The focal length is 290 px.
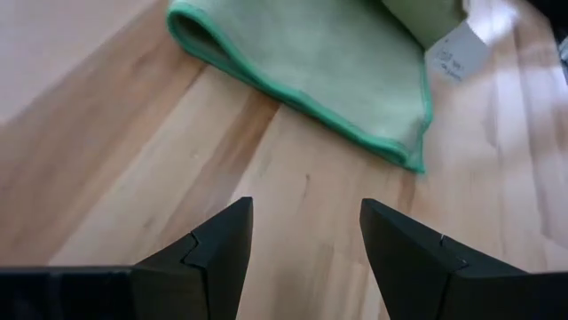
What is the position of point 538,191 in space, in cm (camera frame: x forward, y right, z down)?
(24.3, 21.5, 2.4)

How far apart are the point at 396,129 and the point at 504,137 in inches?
5.26

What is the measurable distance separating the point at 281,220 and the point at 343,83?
0.110 m

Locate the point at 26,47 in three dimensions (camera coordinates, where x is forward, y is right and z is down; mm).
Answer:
(125, -114, -50)

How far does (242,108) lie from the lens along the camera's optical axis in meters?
0.157

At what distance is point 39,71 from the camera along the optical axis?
0.123 m

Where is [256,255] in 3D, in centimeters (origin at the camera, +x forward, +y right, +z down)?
(12.9, -1.4, 4.2)

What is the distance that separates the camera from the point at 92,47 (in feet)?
0.448

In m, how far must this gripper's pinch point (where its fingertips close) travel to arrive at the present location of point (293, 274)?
0.041

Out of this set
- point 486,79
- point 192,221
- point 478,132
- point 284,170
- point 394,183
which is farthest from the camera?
point 486,79

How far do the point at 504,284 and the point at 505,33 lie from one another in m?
0.438

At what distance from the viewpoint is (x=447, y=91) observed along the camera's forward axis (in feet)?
0.817

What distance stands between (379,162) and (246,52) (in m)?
0.106

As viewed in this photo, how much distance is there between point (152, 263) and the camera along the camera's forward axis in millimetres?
60

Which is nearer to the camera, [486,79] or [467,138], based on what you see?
[467,138]

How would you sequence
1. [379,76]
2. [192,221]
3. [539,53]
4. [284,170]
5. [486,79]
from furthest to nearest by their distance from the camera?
1. [539,53]
2. [486,79]
3. [379,76]
4. [284,170]
5. [192,221]

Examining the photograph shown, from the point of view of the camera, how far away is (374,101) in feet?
0.667

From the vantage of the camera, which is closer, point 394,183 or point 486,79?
point 394,183

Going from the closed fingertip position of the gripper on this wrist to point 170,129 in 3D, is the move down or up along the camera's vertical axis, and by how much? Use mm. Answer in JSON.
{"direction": "up", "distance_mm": 35}

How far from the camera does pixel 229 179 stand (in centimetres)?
13.9

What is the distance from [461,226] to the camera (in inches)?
7.46

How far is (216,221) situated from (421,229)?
56mm

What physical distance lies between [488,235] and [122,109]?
237 mm

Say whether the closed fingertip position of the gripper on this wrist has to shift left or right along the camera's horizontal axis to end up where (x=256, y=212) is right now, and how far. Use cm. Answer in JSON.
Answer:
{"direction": "left", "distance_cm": 2.4}

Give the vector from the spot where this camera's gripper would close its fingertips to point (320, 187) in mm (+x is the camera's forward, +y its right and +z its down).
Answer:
(48, 9, -6)

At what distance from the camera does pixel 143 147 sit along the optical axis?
128mm

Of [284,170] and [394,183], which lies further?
[394,183]
